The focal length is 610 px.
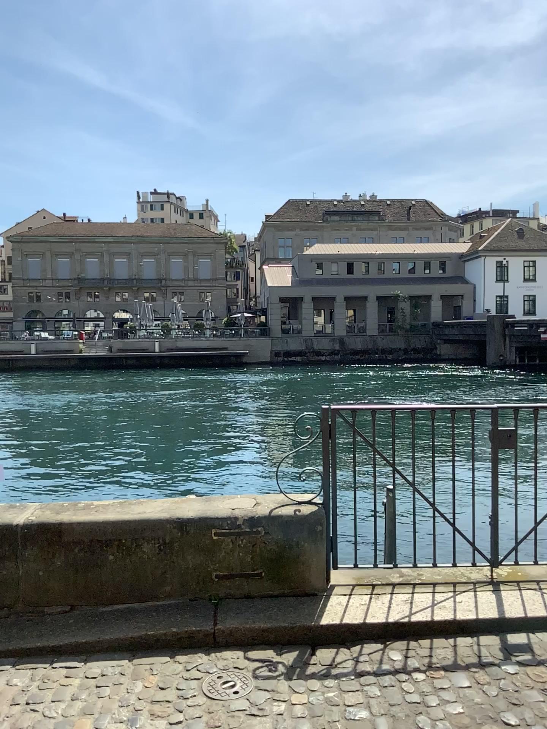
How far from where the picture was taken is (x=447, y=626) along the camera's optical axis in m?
3.06

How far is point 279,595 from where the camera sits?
3.41 m

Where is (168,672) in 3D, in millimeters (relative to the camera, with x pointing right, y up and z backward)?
(-490, -1424, -2789)

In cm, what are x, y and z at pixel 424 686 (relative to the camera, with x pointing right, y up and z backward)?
(64, -139, -260)

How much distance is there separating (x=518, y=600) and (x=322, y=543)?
1.08 meters

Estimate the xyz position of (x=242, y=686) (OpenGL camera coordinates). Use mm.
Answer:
(-141, -1407, -2635)

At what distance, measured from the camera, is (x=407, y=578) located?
3596 millimetres

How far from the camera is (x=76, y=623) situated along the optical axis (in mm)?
3203

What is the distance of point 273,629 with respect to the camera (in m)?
3.07

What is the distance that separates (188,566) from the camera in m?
3.41

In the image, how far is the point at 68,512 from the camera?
340 cm

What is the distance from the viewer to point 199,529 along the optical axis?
11.2ft

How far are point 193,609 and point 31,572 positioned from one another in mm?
927

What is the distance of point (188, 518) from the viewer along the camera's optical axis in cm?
342
